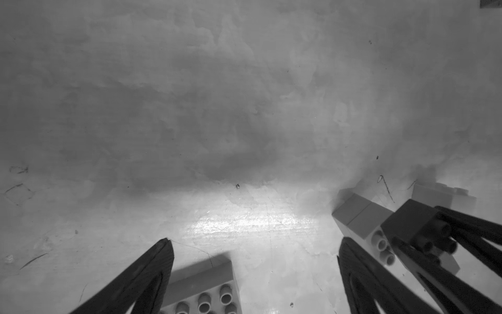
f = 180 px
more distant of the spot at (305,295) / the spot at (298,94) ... spot at (305,295)
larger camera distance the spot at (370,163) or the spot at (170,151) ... spot at (370,163)
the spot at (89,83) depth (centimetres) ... 12
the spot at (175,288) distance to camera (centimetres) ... 14
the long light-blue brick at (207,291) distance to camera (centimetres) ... 13
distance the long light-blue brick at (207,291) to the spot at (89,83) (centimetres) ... 16
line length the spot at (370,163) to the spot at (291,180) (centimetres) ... 8
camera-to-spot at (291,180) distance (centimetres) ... 15
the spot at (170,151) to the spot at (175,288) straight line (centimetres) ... 10
